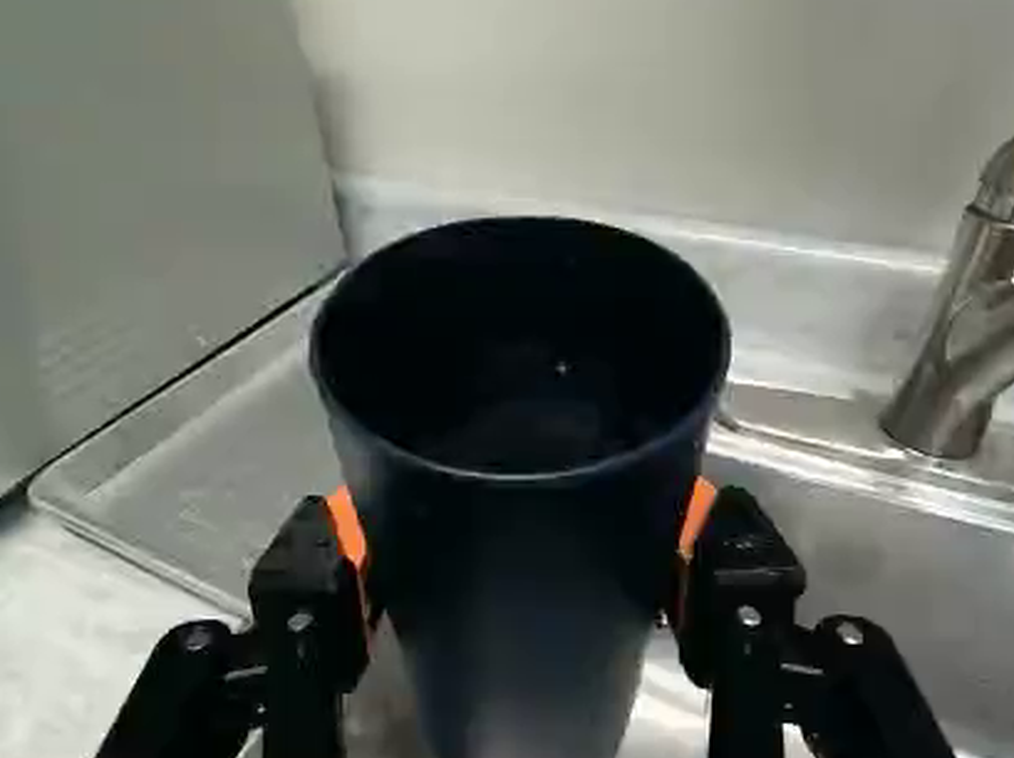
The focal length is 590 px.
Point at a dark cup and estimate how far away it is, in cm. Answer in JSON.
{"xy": [521, 372], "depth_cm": 17.1}
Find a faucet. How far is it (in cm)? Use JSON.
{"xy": [1010, 305], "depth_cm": 27.9}
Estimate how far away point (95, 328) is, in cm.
35.9
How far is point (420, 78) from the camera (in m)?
0.50
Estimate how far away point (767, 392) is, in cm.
42.3
